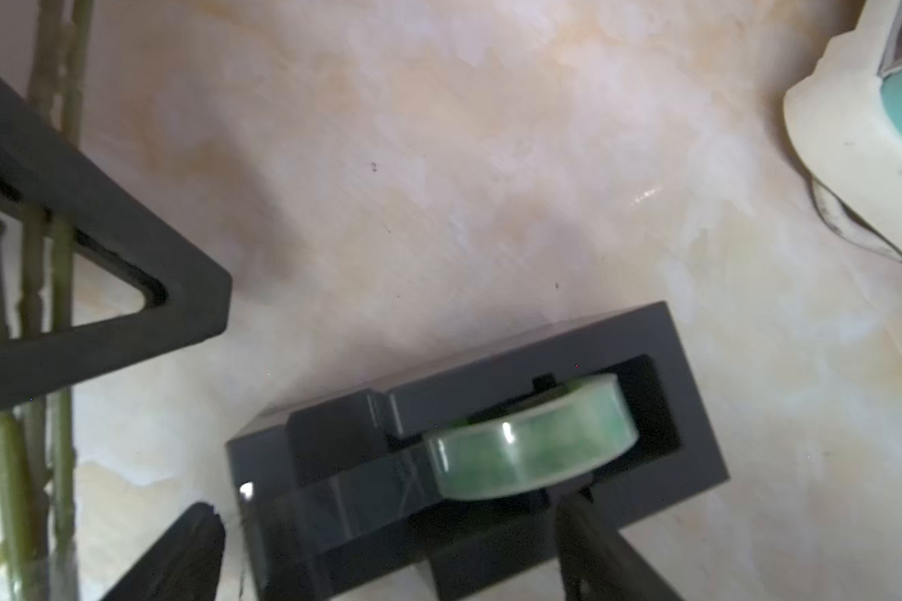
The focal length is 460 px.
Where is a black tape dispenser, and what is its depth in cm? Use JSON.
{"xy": [473, 494], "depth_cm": 9.9}
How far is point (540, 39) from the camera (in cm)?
20.4
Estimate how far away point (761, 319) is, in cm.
19.4
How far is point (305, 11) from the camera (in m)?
0.185
